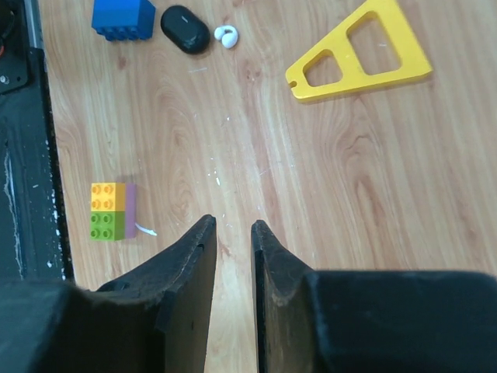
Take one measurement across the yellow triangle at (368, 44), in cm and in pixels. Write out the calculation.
True span ≈ 10.7 cm
Edges: (301, 57), (414, 36)
Apparent span = sqrt((414 - 301)^2 + (57 - 36)^2) = 115 px
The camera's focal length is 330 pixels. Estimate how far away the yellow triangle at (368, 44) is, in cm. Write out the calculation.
Depth = focal length * true span / apparent span = 330 * 10.7 / 115 = 30.7 cm
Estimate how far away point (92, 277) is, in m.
0.409
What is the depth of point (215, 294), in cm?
36.5
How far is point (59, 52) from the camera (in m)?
0.442
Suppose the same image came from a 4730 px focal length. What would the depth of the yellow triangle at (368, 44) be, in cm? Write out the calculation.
Depth = focal length * true span / apparent span = 4730 * 10.7 / 115 = 440.1 cm
